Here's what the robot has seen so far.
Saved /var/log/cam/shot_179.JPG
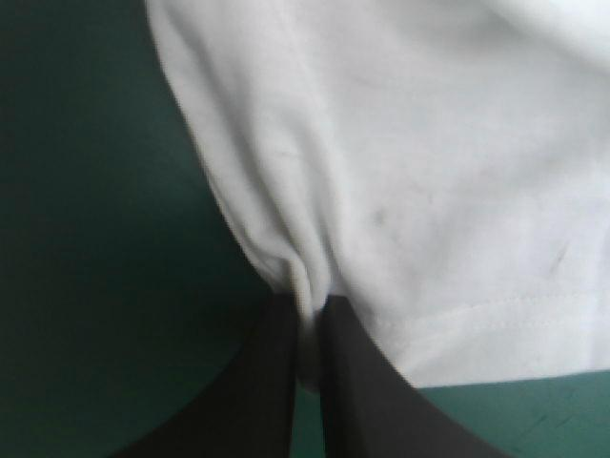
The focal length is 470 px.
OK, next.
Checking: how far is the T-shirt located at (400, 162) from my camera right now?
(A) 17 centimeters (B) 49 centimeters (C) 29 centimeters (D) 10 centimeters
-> (D) 10 centimeters
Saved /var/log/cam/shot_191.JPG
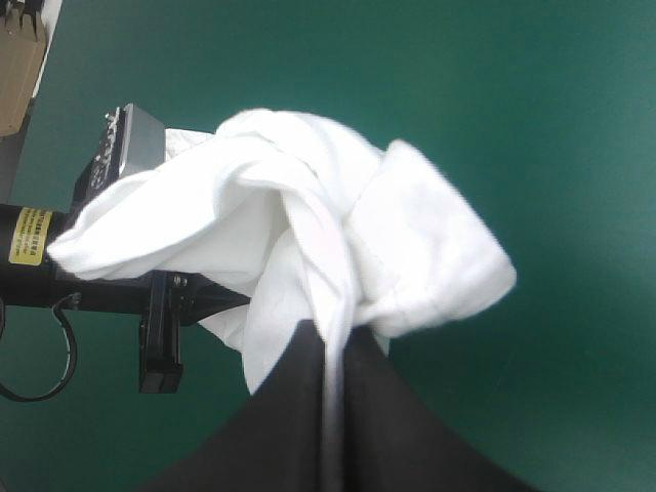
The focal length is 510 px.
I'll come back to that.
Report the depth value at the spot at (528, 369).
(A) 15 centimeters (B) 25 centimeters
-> (B) 25 centimeters
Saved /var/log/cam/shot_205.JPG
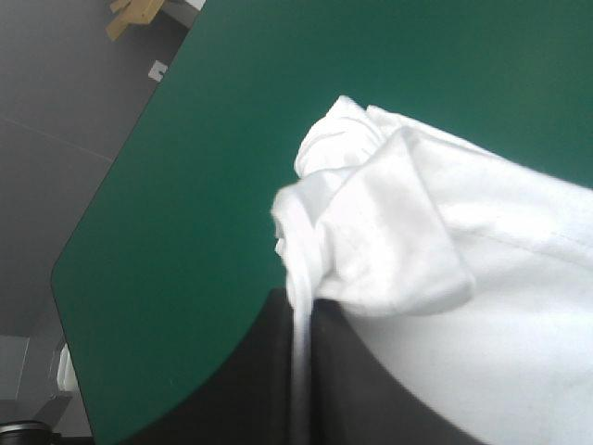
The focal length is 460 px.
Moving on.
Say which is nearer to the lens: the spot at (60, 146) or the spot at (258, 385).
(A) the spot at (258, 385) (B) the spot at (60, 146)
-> (A) the spot at (258, 385)
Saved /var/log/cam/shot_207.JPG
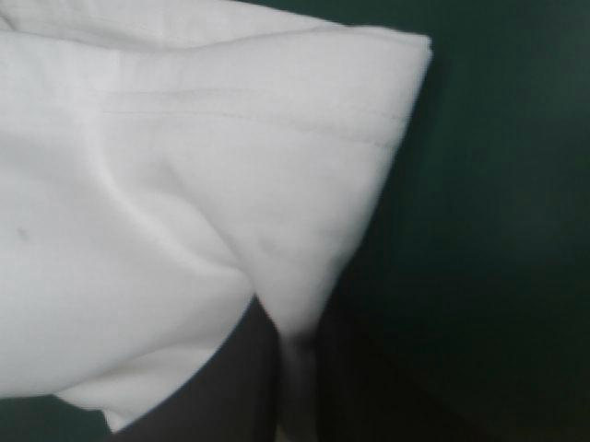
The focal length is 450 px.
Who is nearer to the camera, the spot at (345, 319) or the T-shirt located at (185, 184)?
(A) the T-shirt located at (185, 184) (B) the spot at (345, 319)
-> (B) the spot at (345, 319)
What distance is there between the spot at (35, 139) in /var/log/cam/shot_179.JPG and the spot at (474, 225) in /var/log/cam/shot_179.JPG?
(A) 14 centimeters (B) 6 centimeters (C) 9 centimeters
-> (C) 9 centimeters
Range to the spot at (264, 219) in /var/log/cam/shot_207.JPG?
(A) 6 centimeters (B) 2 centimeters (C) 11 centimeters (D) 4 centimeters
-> (C) 11 centimeters
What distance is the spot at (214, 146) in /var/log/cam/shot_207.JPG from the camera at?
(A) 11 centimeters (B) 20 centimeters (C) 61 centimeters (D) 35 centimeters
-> (A) 11 centimeters
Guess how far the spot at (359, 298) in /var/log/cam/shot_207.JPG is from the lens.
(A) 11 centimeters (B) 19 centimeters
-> (A) 11 centimeters
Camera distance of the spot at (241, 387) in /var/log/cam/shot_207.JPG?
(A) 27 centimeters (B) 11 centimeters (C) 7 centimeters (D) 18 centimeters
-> (C) 7 centimeters
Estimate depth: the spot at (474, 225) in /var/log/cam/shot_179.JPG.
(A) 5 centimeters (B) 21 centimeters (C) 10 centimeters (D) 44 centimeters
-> (C) 10 centimeters
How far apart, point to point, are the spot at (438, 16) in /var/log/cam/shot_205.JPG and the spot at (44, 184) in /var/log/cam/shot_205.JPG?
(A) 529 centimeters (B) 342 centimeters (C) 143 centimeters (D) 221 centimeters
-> (D) 221 centimeters
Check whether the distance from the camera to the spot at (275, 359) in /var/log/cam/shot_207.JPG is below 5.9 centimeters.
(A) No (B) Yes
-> (A) No
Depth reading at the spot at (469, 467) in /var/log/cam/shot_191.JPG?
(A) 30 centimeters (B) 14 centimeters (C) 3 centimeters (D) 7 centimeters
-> (D) 7 centimeters
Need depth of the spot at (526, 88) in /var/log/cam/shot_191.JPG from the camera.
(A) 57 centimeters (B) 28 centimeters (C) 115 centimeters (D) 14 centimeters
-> (B) 28 centimeters
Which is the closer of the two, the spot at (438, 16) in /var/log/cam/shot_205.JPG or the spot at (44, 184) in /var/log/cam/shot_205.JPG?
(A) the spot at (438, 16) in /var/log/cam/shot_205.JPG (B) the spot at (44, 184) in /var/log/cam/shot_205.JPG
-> (A) the spot at (438, 16) in /var/log/cam/shot_205.JPG
